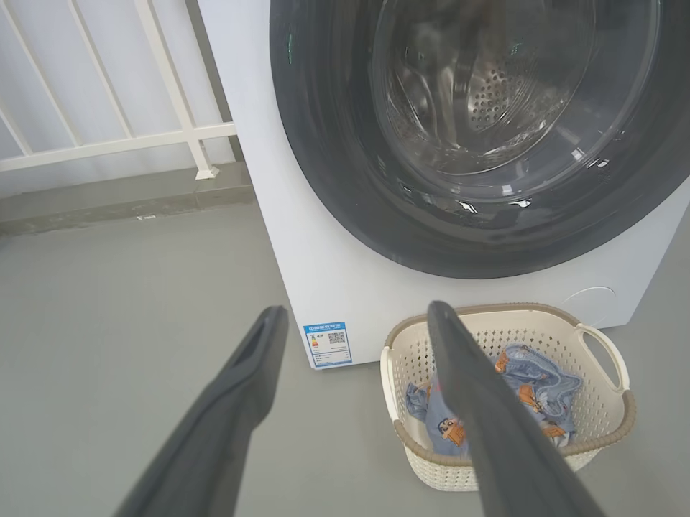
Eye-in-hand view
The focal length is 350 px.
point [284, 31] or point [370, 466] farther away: point [370, 466]
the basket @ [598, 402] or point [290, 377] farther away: point [290, 377]
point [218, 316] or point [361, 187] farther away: point [218, 316]
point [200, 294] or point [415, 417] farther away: point [200, 294]
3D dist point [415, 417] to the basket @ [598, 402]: 9.4 inches
